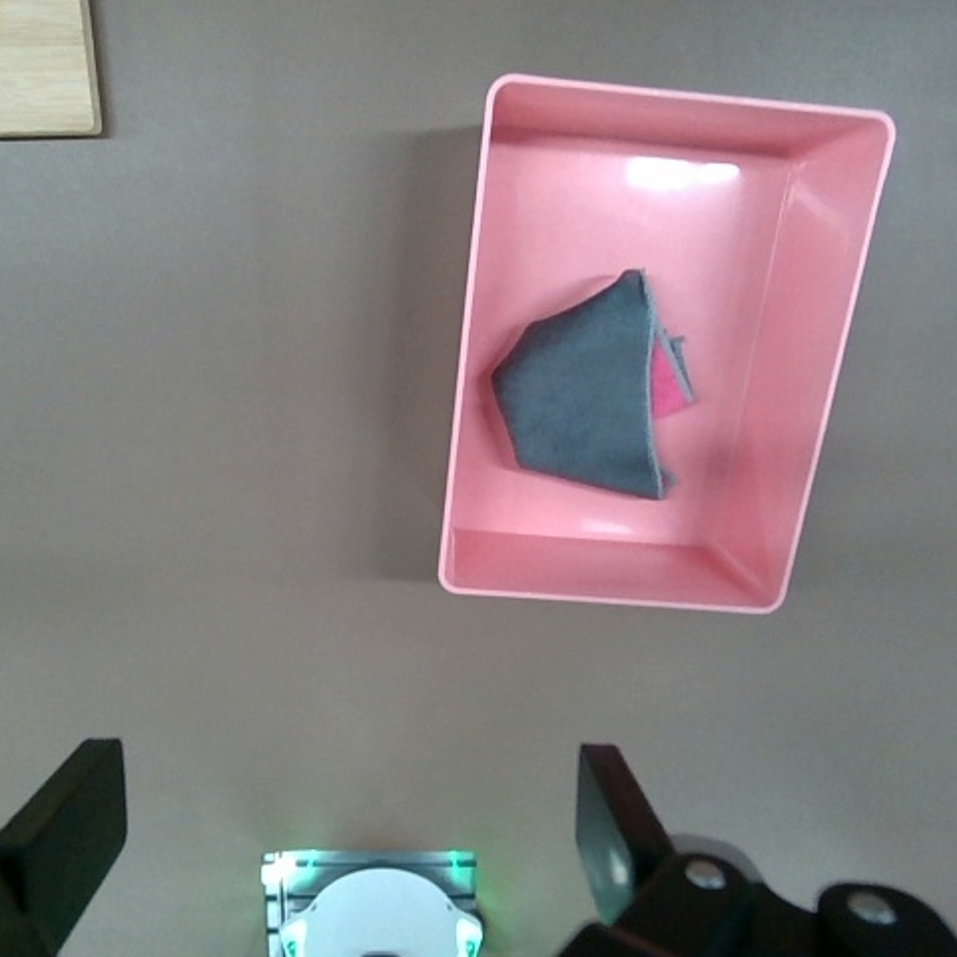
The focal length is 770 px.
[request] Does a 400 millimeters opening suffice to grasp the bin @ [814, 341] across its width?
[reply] yes
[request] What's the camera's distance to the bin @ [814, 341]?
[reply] approx. 50.8 centimeters
